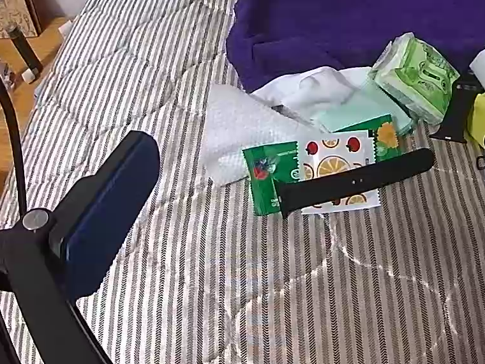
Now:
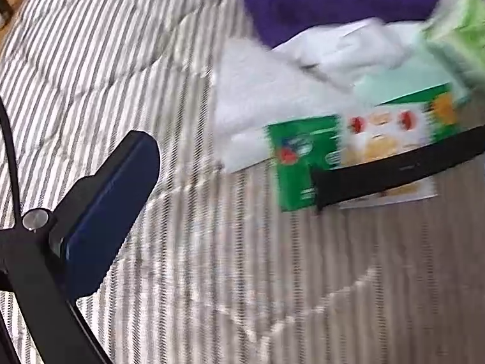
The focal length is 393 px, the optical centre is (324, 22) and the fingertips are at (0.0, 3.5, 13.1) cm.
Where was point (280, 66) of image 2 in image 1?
[255, 105]
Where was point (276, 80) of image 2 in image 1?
[251, 116]
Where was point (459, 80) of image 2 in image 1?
[402, 111]
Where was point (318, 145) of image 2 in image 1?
[283, 164]
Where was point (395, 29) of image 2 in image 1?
[347, 72]
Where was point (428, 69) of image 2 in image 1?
[372, 103]
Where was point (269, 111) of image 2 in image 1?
[245, 139]
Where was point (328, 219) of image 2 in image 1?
[291, 222]
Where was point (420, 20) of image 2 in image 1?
[369, 65]
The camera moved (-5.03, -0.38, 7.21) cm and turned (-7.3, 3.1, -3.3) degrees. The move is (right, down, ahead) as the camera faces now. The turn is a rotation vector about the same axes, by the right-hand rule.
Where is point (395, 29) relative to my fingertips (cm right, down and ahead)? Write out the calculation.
Match in image 1: (347, 72)
Lens distortion: small
Without the rotation = (347, 72) rotated by (7.3, -3.1, 3.3) degrees = (324, 22)
Parallax in x = 324 - 395 = -71 px
Pixels from centre = 324 - 324 = 0 px
Depth = (focal length * move right - pixels from centre * move ahead) / parallax = (393 * (-5.03) - 0 * 7.21) / (-71) = (-1976.79 - 0) / (-71) = -1976.79 / (-71) = 27.8 cm
Right of the camera = (x - centre x) * depth / focal length = (395 - 324) * 27.8 / 393 = 5.0 cm
Down from the camera = (y - centre y) * depth / focal length = (29 - 22) * 27.8 / 393 = 0.5 cm
From the fingertips = (right, down, depth) - fingertips = (5.0, 0.5, 27.8) - (0.0, 3.5, 13.1) = (5.0, -3.0, 14.7) cm
Between the fingers? no
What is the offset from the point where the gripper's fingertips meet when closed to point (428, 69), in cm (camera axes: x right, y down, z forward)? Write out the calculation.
Match in image 1: (372, 103)
Lens distortion: small
Without the rotation = (372, 103) rotated by (7.3, -3.1, 3.3) degrees = (347, 54)
Parallax in x = 347 - 428 = -81 px
Pixels from centre = 347 - 324 = 23 px
Depth = (focal length * move right - pixels from centre * move ahead) / parallax = (393 * (-5.03) - 23 * 7.21) / (-81) = (-1976.79 - 165.83) / (-81) = -2142.62 / (-81) = 26.5 cm
Right of the camera: about 7.2 cm
Down from the camera: about 3.2 cm
From the fingertips = (right, down, depth) - fingertips = (7.2, 3.2, 26.5) - (0.0, 3.5, 13.1) = (7.2, -0.3, 13.4) cm
Between the fingers? no
